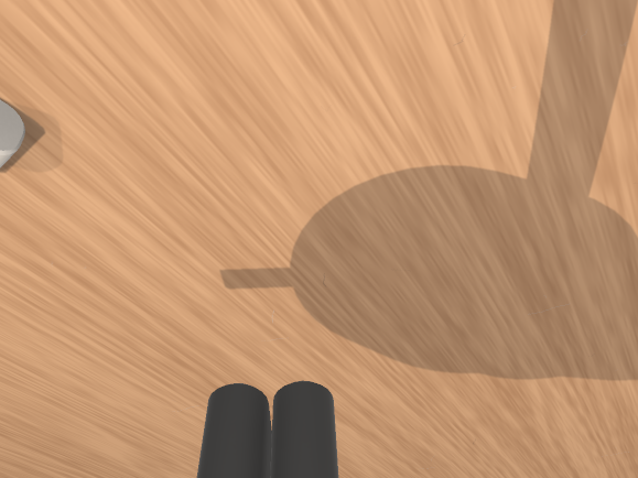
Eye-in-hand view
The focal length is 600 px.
Which sits in front relative to the camera, the point at (x=381, y=147) or the point at (x=454, y=14)?
Answer:
the point at (x=454, y=14)
Which sits in front relative to the camera, the point at (x=283, y=39) or the point at (x=160, y=141)?
Answer:
the point at (x=283, y=39)
Which sits in front relative to the camera, the point at (x=403, y=352) or the point at (x=246, y=213)?
Answer:
the point at (x=246, y=213)
i need the depth for the point at (x=95, y=219)
Answer in inches.
Answer:
7.8 inches
What is the Euclidean distance between the point at (x=95, y=219) and the point at (x=283, y=39)? Answer in inches.
Answer:
3.6 inches
